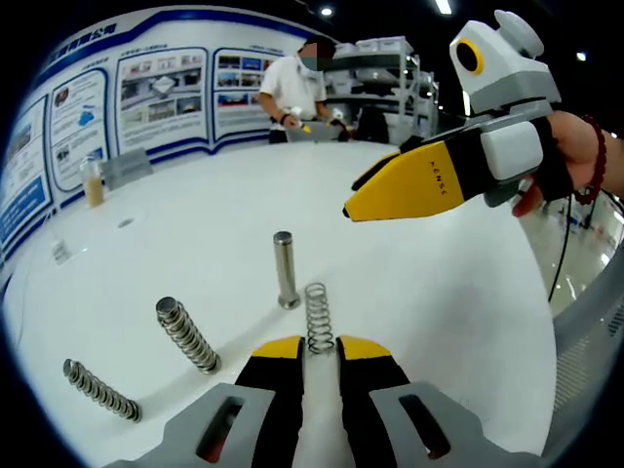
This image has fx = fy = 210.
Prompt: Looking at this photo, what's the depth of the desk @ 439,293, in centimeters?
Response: Depth: 15.4 cm.

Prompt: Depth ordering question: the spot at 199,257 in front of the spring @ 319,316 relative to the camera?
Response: No

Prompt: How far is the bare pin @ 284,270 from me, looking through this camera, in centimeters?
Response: Somewhere near 12.8 cm.

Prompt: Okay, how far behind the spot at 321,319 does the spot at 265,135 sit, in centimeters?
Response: 212.6 cm more distance.

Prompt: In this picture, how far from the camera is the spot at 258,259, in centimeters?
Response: Somewhere near 19.4 cm.

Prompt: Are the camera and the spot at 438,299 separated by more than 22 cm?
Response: No

